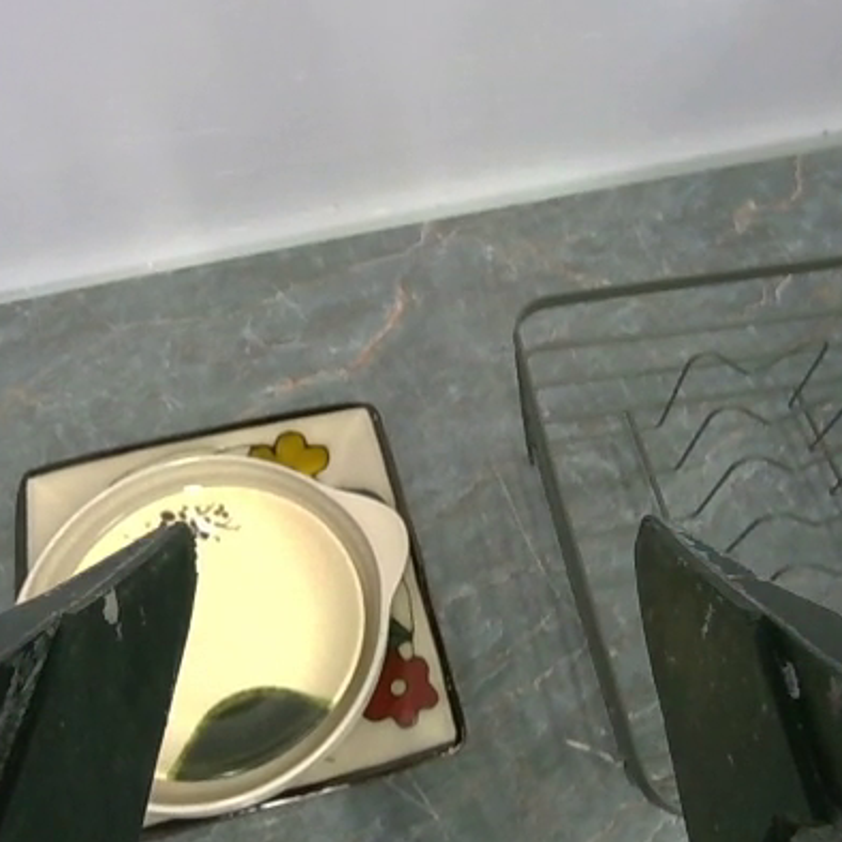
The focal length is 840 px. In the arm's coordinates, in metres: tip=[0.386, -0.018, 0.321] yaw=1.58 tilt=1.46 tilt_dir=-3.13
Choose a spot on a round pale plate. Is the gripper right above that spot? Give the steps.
Round pale plate: at (295, 586)
Going straight down, the gripper lands at: (429, 823)
Error right in the image ~ -0.068 m
Error up in the image ~ 0.110 m
Image right, in the arm's axes = (cos(yaw), sin(yaw)) = (cos(1.58), sin(1.58)) = (-0.009, 1.000)
Image up, in the arm's axes = (-sin(yaw), cos(yaw)) = (-1.000, -0.009)
Move = error right * image right + error up * image up = -0.068 * (-0.009, 1.000) + 0.110 * (-1.000, -0.009) = (-0.109, -0.069) m
New position = tip + move = (0.386, -0.018) + (-0.109, -0.069) = (0.277, -0.087) m
Distance to move = sqrt((-0.109)**2 + (-0.069)**2) = 0.129 m
Lined up (within 0.02 m)? 0.129 >= 0.02, so no
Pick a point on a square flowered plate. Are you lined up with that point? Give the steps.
Square flowered plate: at (334, 445)
Going straight down, the gripper lands at: (429, 823)
Error right in the image ~ -0.054 m
Error up in the image ~ 0.205 m
Image right, in the arm's axes = (cos(yaw), sin(yaw)) = (cos(1.58), sin(1.58)) = (-0.009, 1.000)
Image up, in the arm's axes = (-sin(yaw), cos(yaw)) = (-1.000, -0.009)
Move = error right * image right + error up * image up = -0.054 * (-0.009, 1.000) + 0.205 * (-1.000, -0.009) = (-0.205, -0.056) m
New position = tip + move = (0.386, -0.018) + (-0.205, -0.056) = (0.181, -0.074) m
Distance to move = sqrt((-0.205)**2 + (-0.056)**2) = 0.213 m
Lined up (within 0.02 m)? 0.213 >= 0.02, so no
